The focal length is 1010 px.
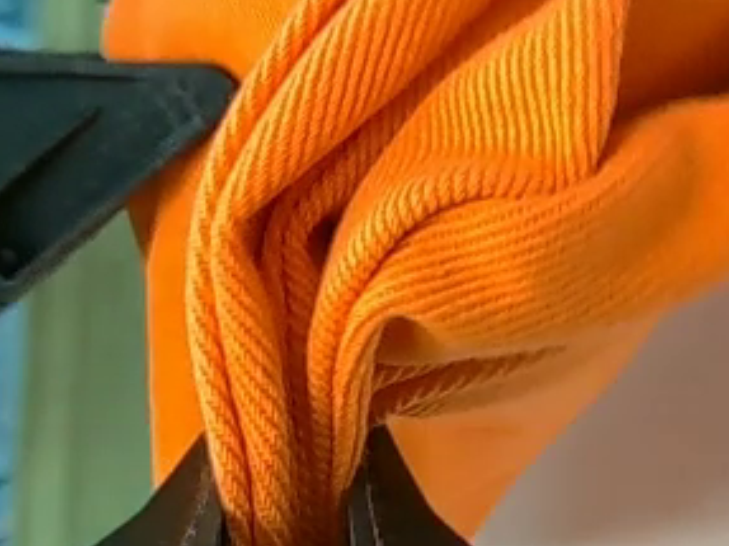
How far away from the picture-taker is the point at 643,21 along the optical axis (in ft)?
0.506

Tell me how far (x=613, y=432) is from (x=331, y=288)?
185mm

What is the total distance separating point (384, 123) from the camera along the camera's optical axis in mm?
137

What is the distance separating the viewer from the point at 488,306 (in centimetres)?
12.5

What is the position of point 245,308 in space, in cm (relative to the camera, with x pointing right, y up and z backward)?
(-1.4, -0.4, -11.8)

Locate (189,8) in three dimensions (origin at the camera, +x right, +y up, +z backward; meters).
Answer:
(-0.047, 0.070, -0.268)

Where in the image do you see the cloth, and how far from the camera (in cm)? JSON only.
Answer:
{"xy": [537, 24], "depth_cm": 13.7}

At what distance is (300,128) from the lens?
128 millimetres

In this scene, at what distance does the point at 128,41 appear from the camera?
0.283 metres

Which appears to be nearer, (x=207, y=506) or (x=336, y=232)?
(x=207, y=506)

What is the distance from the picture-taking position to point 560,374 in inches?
6.84

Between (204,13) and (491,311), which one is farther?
(204,13)

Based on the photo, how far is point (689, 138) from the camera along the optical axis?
145mm

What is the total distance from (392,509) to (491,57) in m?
0.064

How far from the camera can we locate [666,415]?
271mm

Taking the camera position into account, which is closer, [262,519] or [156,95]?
[262,519]

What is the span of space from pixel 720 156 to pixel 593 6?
0.097ft

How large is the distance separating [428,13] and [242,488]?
0.067m
